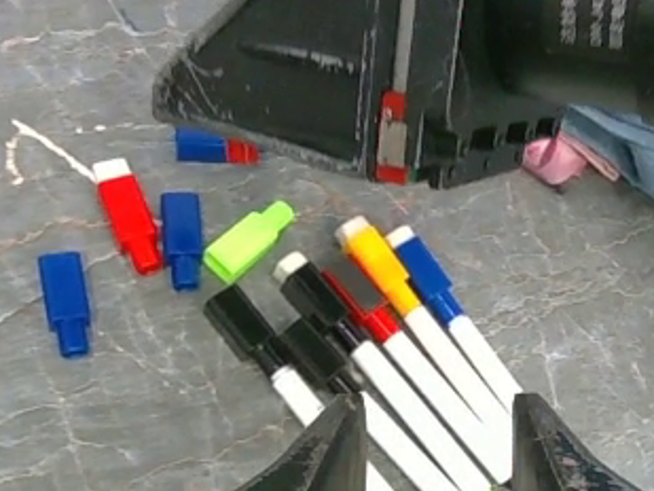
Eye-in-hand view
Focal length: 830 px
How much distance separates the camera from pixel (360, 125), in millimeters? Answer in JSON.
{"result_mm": 185}
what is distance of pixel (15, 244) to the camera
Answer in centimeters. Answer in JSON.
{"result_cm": 28.9}
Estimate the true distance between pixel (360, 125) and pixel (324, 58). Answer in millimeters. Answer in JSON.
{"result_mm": 25}
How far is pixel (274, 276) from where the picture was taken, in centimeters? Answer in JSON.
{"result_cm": 30.4}
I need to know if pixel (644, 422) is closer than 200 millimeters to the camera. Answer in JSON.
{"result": false}
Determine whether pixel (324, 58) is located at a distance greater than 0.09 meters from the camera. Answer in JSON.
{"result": true}
